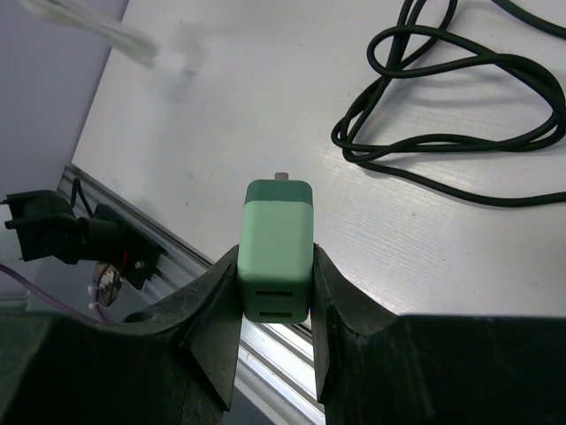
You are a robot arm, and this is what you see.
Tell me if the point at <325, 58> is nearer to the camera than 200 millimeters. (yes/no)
No
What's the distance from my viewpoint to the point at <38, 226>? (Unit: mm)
420
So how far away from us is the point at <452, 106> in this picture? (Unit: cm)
29.8
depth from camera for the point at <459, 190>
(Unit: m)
0.274
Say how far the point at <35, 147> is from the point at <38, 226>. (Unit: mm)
347
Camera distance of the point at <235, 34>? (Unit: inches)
19.1
